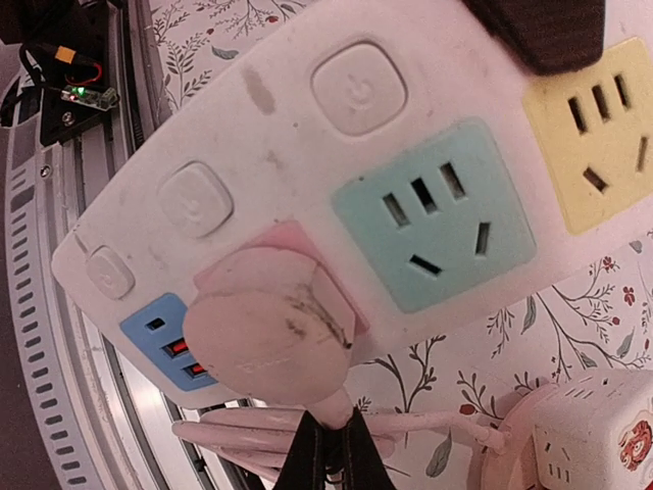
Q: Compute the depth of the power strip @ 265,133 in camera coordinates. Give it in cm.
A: 6 cm
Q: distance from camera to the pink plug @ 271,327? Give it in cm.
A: 6 cm
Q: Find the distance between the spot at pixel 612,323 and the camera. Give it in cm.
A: 20 cm
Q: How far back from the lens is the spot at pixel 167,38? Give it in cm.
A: 26 cm
